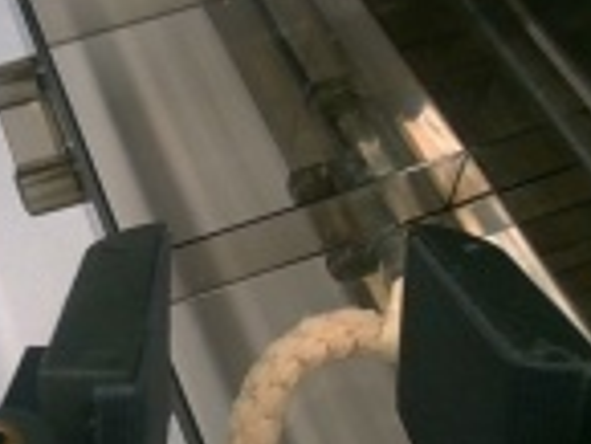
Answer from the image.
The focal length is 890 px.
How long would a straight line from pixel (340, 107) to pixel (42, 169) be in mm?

That's roughly 89 millimeters.

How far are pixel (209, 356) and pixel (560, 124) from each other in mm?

About 116 millimeters, straight-line.

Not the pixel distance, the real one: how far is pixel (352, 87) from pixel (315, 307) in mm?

About 63 millimeters.

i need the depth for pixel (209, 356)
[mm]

The depth is 230 millimeters.

